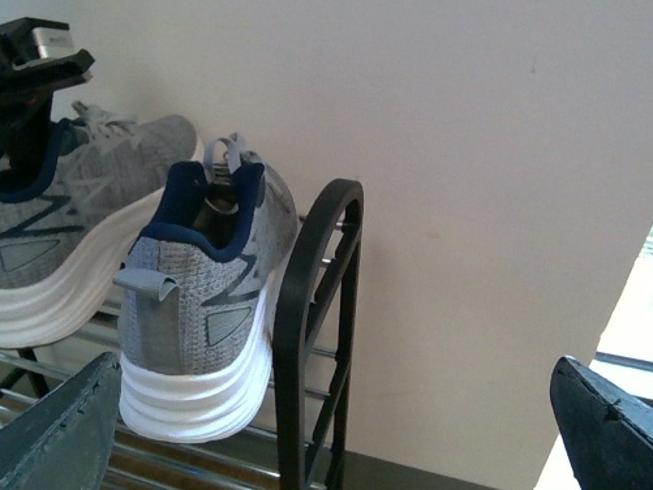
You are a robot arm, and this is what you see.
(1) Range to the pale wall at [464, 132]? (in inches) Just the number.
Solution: 18.3
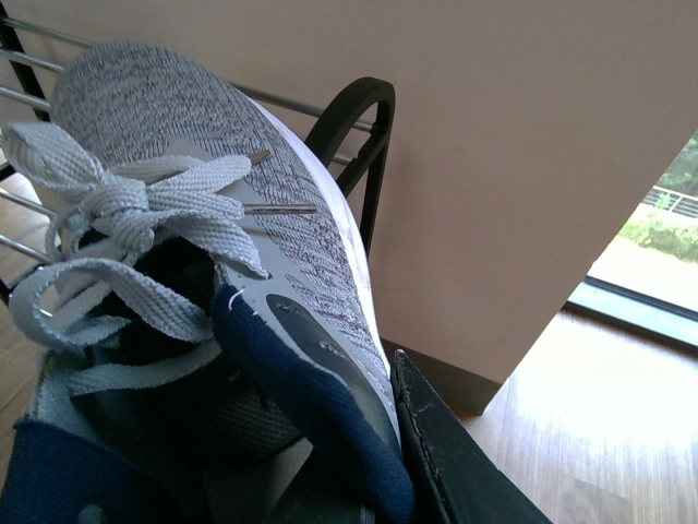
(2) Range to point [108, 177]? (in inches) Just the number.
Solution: 3.7
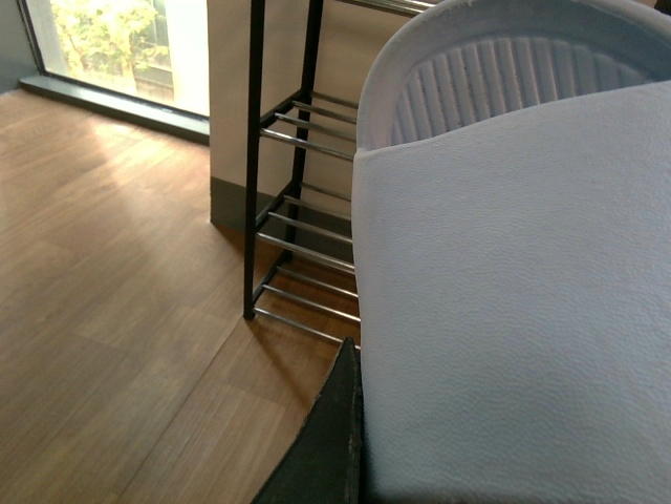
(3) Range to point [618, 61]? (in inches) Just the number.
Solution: 3.6
